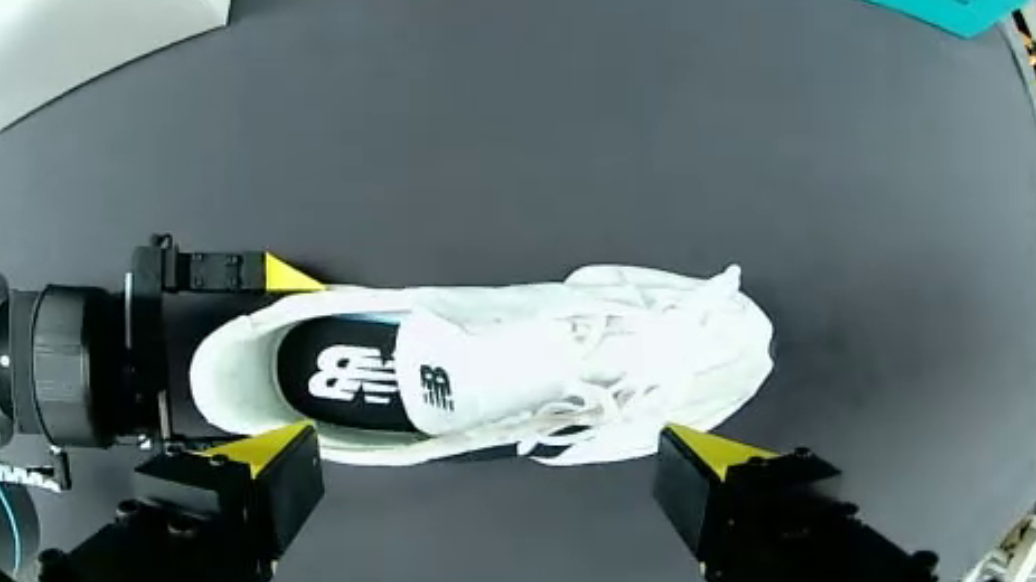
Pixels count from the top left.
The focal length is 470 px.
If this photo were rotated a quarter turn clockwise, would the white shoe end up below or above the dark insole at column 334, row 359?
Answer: Below.
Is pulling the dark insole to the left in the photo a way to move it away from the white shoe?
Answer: Yes.
